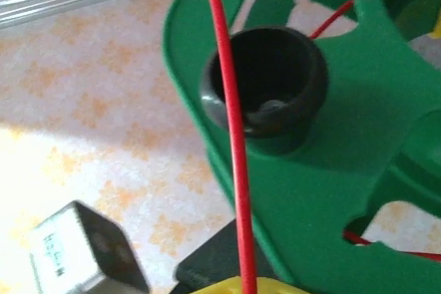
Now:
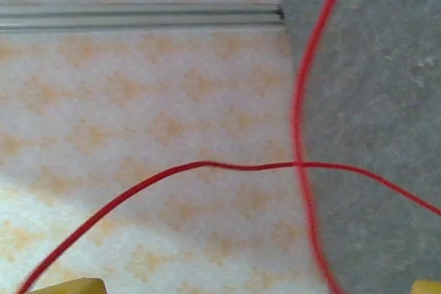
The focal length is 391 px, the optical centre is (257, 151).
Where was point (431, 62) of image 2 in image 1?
out of view
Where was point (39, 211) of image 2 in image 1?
[136, 167]
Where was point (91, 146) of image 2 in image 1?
[175, 94]
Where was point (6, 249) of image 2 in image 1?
[112, 209]
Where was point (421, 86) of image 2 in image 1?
out of view
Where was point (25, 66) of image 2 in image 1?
[101, 32]
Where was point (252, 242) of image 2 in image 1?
hidden
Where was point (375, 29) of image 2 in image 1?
out of view
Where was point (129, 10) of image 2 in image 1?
out of view
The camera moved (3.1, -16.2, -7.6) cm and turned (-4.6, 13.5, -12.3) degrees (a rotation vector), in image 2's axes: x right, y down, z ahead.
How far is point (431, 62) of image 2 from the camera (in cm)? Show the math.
In image 1: out of view, so can't triangulate
Depth ≈ 37.1 cm
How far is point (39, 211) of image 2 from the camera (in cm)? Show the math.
In image 1: (136, 167)
Lens distortion: small
Without the rotation = (136, 167) rotated by (4.6, -13.5, 12.3) degrees = (28, 96)
Shift in y = 96 - 211 = -115 px
Pixels from centre = 96 - 151 = -55 px
Depth = (focal length * move down - pixels from centre * move ahead) / shift = (391 * (-16.2) - (-55) * (-7.6)) / (-115) = (-6334.2 - 418) / (-115) = -6752.2 / (-115) = 58.7 cm
